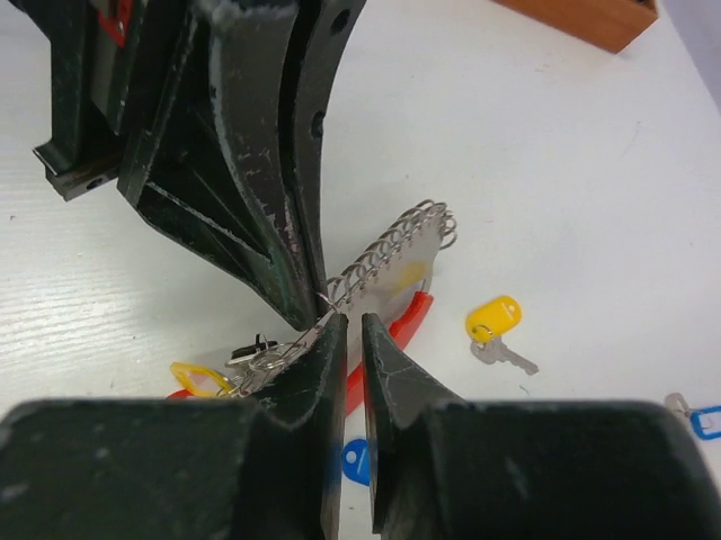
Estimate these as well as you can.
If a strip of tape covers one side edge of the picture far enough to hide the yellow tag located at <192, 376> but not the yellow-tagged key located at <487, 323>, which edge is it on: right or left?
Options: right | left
left

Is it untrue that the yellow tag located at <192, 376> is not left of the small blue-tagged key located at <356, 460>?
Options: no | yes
yes

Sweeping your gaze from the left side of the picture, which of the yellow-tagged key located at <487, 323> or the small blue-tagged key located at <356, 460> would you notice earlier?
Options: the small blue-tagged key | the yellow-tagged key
the small blue-tagged key

